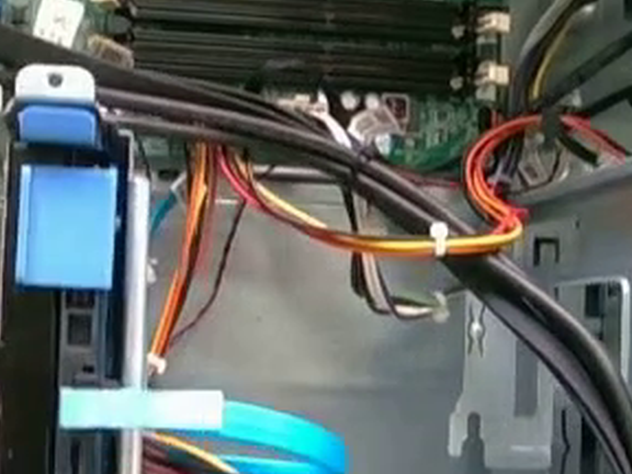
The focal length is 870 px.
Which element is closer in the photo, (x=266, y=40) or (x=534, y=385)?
(x=534, y=385)

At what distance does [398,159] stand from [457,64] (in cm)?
4.3

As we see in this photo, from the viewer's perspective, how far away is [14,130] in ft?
0.630

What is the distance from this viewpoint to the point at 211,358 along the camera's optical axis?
34.7cm

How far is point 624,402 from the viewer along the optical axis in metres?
0.244

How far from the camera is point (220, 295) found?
1.152 ft

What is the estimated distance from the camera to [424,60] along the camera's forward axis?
0.358 m

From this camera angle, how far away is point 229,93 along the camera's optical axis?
0.282 meters

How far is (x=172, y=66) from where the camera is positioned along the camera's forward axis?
0.332m

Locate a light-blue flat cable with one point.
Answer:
(233, 431)

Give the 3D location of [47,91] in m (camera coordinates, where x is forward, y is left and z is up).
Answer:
(0.187, 0.059, 0.032)

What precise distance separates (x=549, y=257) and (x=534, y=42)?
0.092 m

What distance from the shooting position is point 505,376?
312 millimetres

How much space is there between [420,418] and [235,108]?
160 mm

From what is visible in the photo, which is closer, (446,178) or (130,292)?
(130,292)

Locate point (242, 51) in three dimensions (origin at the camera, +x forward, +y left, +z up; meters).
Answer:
(0.339, 0.029, 0.071)

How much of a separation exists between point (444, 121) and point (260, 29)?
0.082m

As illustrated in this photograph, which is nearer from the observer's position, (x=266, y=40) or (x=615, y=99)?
(x=266, y=40)
